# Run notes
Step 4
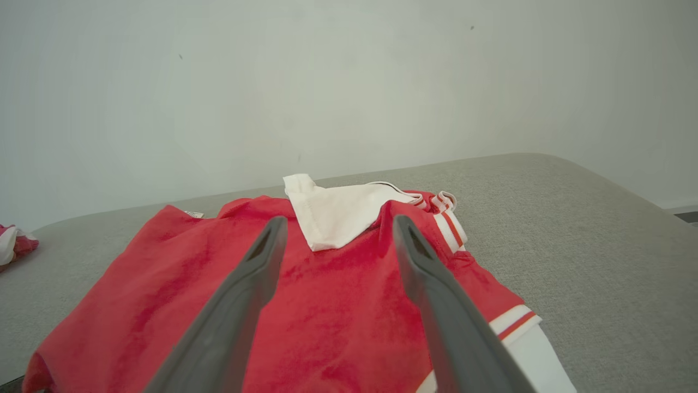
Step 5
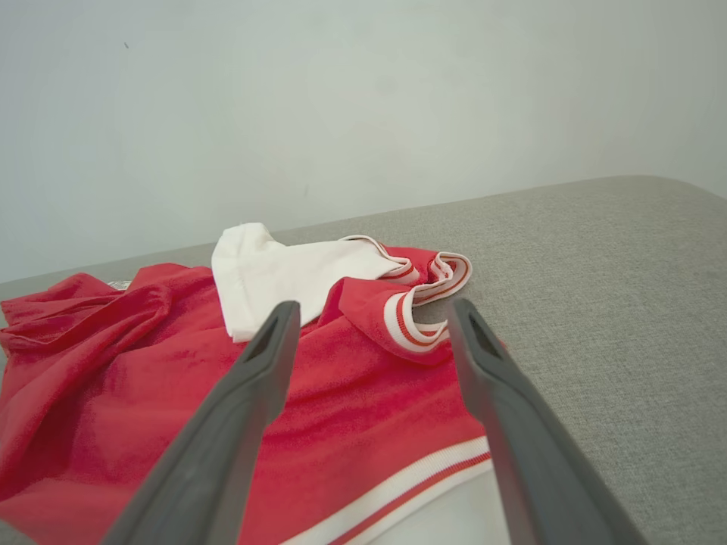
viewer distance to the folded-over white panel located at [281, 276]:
10.2 inches
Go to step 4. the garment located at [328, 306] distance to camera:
8.4 inches
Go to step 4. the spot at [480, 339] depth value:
2.4 inches
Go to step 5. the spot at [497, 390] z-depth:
3.0 inches
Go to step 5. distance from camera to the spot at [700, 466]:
5.4 inches
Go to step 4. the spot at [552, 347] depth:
6.7 inches
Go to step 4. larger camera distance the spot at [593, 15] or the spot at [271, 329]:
The spot at [593, 15]
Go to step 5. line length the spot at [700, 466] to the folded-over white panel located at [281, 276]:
9.7 inches
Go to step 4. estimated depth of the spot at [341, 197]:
11.0 inches
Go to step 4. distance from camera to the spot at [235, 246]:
11.8 inches
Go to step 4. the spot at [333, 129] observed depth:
23.0 inches
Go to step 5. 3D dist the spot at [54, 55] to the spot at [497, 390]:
29.3 inches
